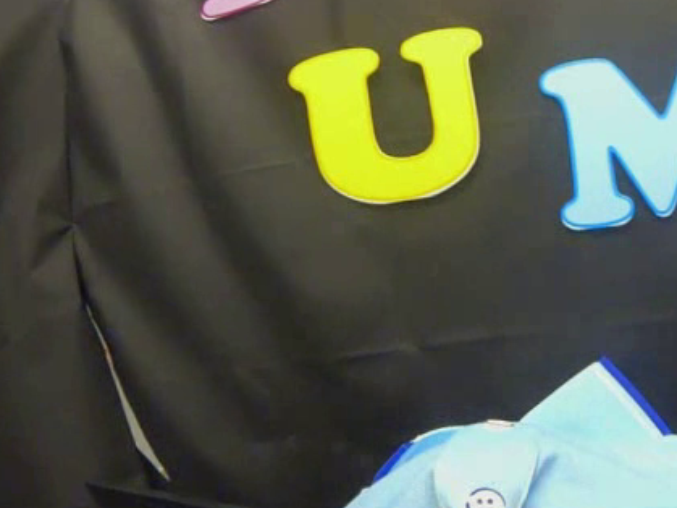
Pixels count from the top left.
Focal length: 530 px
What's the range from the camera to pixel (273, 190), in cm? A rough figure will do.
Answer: About 90 cm
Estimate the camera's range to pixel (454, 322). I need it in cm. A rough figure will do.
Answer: About 84 cm
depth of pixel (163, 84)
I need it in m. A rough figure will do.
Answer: About 0.91 m
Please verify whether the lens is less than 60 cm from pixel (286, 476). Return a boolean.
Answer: False
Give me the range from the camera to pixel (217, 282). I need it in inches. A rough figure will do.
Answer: About 37 in
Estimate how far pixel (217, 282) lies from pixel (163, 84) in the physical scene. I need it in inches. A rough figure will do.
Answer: About 17 in
